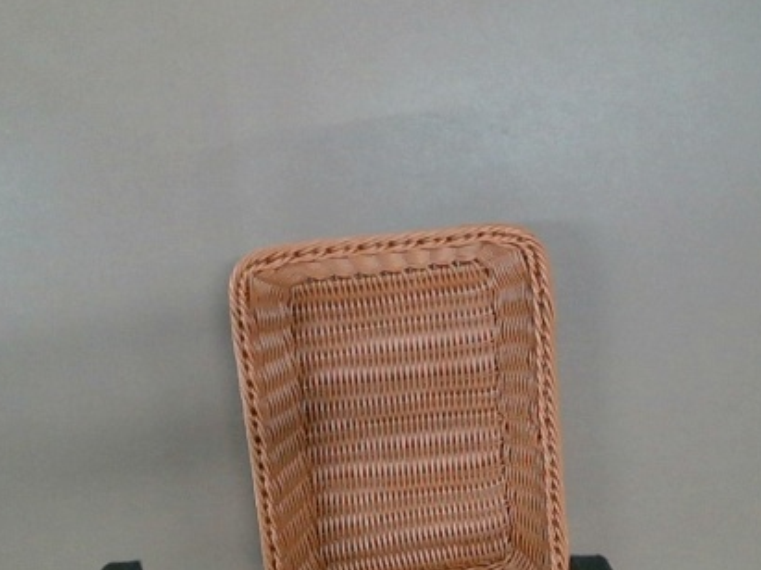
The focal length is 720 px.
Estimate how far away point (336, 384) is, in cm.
60.3
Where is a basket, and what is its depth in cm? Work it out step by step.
Location: (395, 354)
Edges: (251, 456), (557, 425)
Size in pixels = √((557 - 251)² + (456 - 425)²) = 308 px
True size ≈ 23.9 cm
Depth = focal length · true size / size in pixels = 720 · 23.9 / 308 = 55.9 cm
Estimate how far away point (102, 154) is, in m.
0.576
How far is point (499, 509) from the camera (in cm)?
62.2
